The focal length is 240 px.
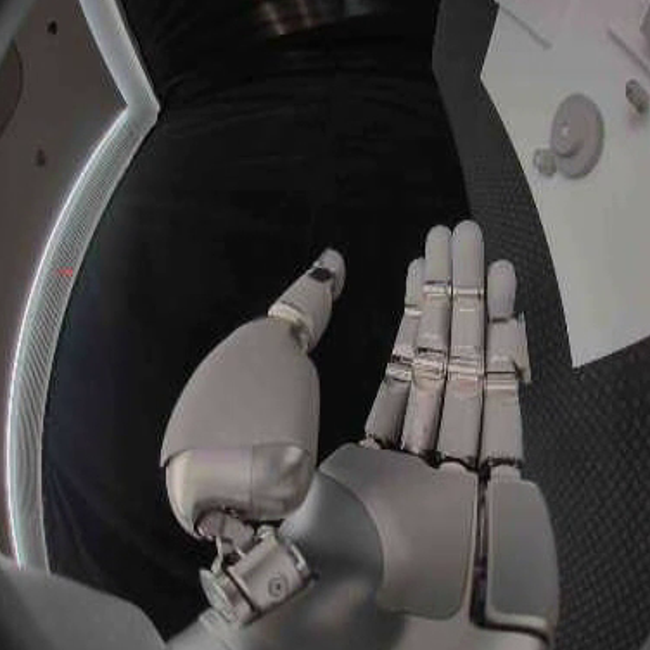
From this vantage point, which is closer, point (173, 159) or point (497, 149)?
point (497, 149)

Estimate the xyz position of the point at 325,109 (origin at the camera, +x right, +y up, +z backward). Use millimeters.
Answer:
(-17, 845, -972)

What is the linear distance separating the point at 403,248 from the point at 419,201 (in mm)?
181

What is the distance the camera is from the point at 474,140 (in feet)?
0.947

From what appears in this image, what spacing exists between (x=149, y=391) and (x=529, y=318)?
1020mm

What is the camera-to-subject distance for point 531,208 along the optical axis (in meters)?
0.179

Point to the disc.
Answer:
[576, 127]

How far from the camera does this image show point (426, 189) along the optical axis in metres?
0.777

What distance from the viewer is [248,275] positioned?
0.785 metres

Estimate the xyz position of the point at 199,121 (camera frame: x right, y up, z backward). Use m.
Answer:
(-0.812, 0.990, -1.151)

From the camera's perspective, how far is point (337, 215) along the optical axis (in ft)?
2.610

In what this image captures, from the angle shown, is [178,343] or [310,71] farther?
[310,71]

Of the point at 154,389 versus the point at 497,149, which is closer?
the point at 497,149

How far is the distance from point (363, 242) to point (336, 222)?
0.387 ft

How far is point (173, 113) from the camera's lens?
1.268m

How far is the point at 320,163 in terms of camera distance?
87.6 cm

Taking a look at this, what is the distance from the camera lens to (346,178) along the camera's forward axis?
0.833 m

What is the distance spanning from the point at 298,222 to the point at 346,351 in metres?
0.412
